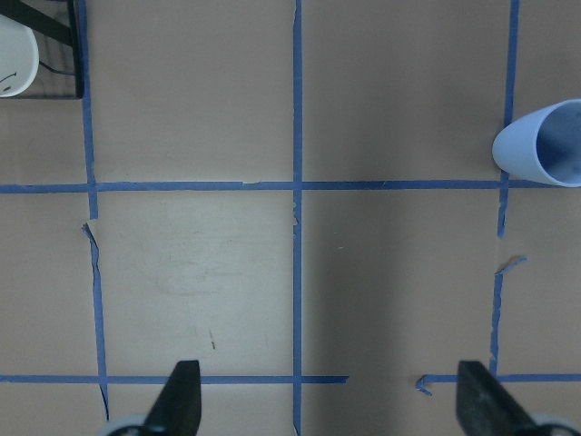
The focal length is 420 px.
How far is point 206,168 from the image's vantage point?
487 millimetres

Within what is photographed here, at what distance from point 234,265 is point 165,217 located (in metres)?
0.098

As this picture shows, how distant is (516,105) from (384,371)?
0.347 meters

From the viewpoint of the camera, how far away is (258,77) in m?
0.474

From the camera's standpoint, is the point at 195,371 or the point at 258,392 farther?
the point at 258,392

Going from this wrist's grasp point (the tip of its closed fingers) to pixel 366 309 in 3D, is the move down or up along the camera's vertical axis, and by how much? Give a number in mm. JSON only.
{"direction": "down", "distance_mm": 50}

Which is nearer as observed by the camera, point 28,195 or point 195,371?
point 195,371

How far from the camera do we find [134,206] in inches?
19.39

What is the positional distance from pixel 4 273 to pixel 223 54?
1.205ft

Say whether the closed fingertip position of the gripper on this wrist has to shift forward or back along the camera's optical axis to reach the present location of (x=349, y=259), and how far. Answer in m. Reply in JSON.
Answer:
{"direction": "forward", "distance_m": 0.338}

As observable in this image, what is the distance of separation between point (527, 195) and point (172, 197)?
413mm

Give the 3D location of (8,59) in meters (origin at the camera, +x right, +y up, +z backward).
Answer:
(-0.260, 0.147, -0.384)

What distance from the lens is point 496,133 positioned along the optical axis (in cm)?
48.1

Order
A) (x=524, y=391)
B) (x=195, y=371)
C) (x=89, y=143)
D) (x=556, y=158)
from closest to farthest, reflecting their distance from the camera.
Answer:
(x=195, y=371)
(x=556, y=158)
(x=89, y=143)
(x=524, y=391)

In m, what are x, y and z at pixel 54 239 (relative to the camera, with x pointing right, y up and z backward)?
(-0.283, -0.023, -0.498)

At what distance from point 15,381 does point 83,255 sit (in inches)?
7.33

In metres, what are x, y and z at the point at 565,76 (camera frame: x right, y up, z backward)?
(0.307, 0.161, -0.472)

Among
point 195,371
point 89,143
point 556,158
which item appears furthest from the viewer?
point 89,143

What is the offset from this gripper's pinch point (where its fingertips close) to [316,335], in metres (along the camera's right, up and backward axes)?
(0.016, -0.083, -0.350)

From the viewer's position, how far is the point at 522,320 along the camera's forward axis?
506 mm

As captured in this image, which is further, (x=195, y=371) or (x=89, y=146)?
(x=89, y=146)

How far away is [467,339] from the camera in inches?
20.07

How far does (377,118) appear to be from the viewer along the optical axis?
479 millimetres

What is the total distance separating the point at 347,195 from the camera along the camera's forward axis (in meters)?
0.490

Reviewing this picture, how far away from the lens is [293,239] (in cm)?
49.6

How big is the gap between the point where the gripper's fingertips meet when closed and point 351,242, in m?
0.342

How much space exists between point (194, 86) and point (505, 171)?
14.25 inches
